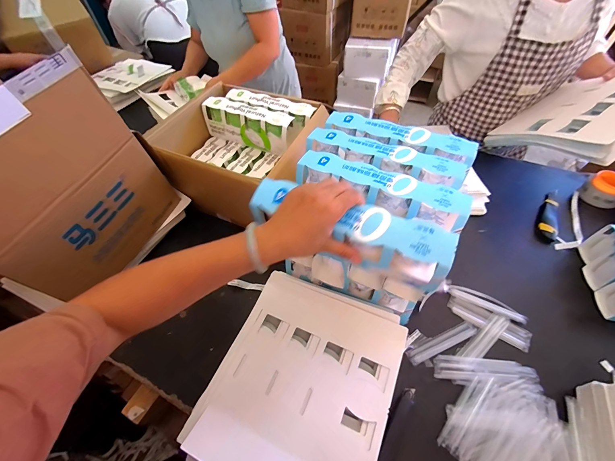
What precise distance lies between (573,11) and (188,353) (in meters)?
1.160

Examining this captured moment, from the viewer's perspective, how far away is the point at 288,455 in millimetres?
416

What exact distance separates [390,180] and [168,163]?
0.516 meters

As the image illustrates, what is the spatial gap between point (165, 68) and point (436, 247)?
136.3cm

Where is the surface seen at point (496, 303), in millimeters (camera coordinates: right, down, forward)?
(408, 157, 597)

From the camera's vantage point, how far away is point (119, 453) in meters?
1.094

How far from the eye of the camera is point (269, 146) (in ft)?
2.441

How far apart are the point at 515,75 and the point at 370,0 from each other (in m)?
0.973

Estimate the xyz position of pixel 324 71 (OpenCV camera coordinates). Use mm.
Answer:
(95, -904, 1565)

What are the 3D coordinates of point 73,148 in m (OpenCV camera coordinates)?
(-0.394, -0.138, 0.465)

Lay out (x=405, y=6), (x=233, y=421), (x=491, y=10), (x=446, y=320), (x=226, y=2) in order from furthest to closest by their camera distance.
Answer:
1. (x=405, y=6)
2. (x=226, y=2)
3. (x=491, y=10)
4. (x=446, y=320)
5. (x=233, y=421)

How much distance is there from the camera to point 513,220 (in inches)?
28.78

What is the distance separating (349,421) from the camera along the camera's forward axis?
43.5 centimetres

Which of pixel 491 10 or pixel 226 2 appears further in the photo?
pixel 226 2

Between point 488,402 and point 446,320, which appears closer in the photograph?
point 488,402

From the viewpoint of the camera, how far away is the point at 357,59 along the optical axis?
1449 mm

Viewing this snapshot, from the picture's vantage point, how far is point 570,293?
0.619 m

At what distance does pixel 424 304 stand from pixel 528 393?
21.7 centimetres

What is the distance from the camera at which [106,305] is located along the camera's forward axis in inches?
11.82

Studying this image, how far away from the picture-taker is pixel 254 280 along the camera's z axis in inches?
26.35

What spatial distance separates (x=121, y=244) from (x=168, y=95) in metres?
0.674

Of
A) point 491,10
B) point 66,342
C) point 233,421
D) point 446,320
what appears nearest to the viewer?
point 66,342

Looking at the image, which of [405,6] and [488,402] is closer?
[488,402]
